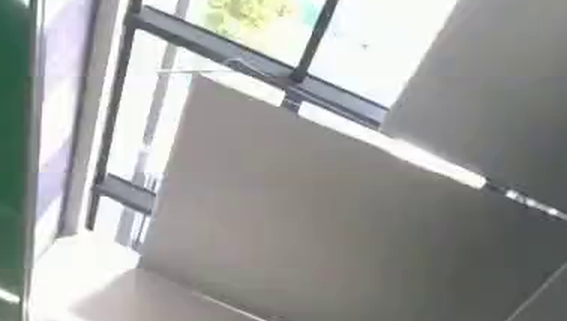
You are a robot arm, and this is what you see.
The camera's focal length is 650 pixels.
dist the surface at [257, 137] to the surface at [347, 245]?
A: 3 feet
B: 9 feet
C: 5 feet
A
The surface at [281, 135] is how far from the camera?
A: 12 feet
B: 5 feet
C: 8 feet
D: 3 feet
A
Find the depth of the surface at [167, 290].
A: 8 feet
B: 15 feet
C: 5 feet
B
